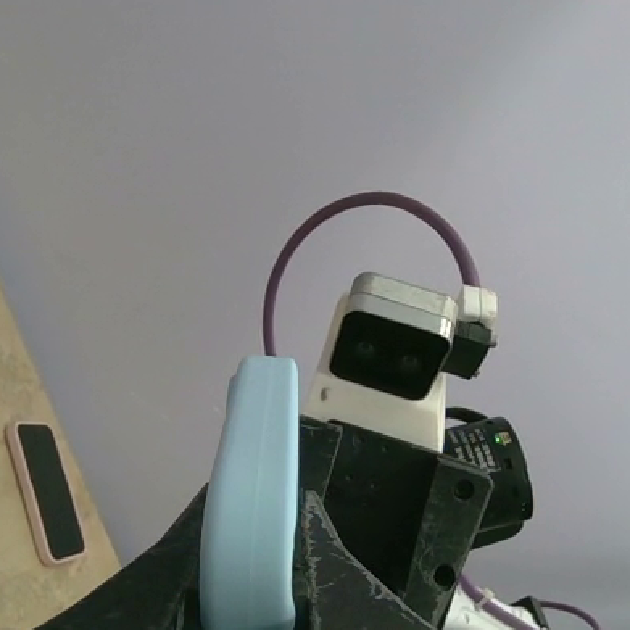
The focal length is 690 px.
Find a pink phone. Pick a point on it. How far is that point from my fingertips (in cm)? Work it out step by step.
Where the fingertips would meet: at (261, 498), depth ≈ 14.8 cm
Pink phone: at (58, 538), depth ≈ 71.1 cm
Ahead = object depth - fingertip depth = 71.1 - 14.8 = 56.3 cm
Right of the fingertips ≈ -24.0 cm
Down from the fingertips ≈ 13.4 cm
Total distance = sqrt(ahead^2 + right^2 + down^2) = sqrt(56.3^2 + (-24.0)^2 + 13.4^2) = 62.7 cm
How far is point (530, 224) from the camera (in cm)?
75.6
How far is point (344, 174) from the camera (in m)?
0.76
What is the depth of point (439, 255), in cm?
76.7
